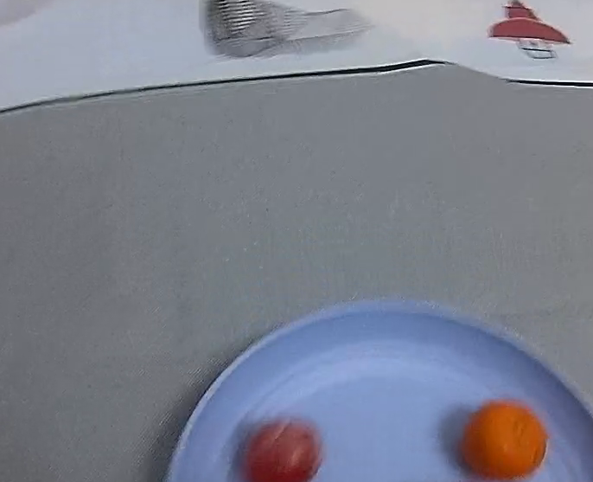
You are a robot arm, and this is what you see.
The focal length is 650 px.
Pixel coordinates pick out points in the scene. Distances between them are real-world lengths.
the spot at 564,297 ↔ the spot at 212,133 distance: 23.0 cm
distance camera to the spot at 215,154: 38.2 cm
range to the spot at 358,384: 27.9 cm
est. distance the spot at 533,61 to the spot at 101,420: 43.2 cm
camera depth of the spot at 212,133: 39.3 cm
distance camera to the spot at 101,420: 26.1 cm
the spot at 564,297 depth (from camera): 33.8 cm
